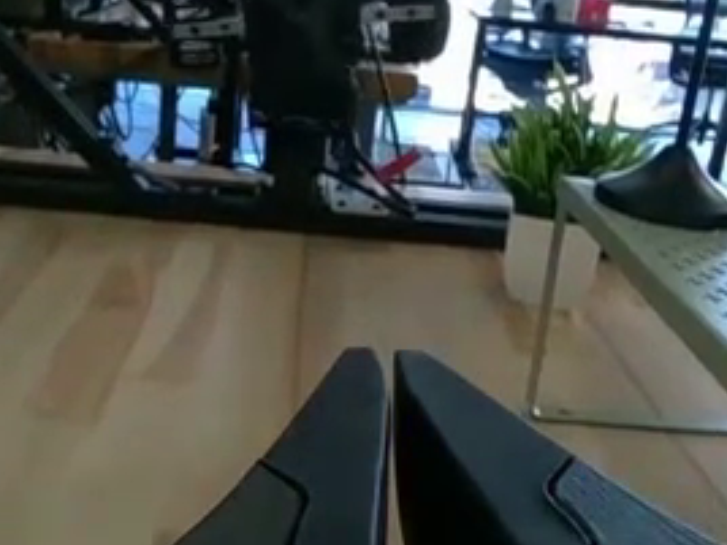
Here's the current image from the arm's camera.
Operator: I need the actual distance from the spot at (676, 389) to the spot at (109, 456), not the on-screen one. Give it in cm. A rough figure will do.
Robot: Around 34 centimeters
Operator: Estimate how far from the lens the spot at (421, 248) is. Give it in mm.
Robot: Around 764 millimeters
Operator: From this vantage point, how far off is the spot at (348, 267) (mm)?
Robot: Around 701 millimeters
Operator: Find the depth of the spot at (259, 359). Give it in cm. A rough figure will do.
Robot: Around 54 centimeters
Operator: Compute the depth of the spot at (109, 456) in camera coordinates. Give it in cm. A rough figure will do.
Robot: Around 42 centimeters
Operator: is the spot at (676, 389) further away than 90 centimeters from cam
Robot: Nope
